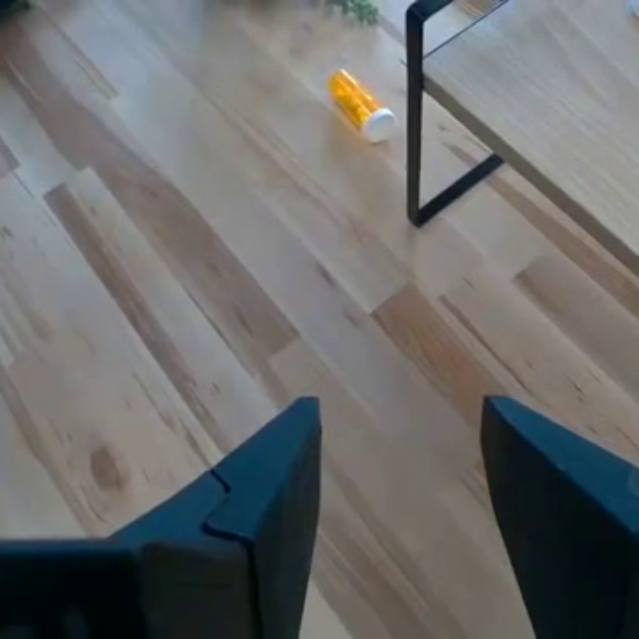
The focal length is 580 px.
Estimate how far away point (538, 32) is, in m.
0.289
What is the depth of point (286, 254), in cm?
42.0
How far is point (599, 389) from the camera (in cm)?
36.9
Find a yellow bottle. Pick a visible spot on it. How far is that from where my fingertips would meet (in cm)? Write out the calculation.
Where the fingertips would meet: pixel (410, 418), depth ~ 10.9 cm
Yellow bottle: pixel (373, 118), depth ~ 44.2 cm
Ahead = object depth - fingertip depth = 44.2 - 10.9 = 33.3 cm
Right of the fingertips ~ 0.4 cm
Down from the fingertips ~ -17.5 cm
Distance = sqrt(ahead**2 + right**2 + down**2) = sqrt(33.3**2 + 0.4**2 + (-17.5)**2) = 37.6 cm
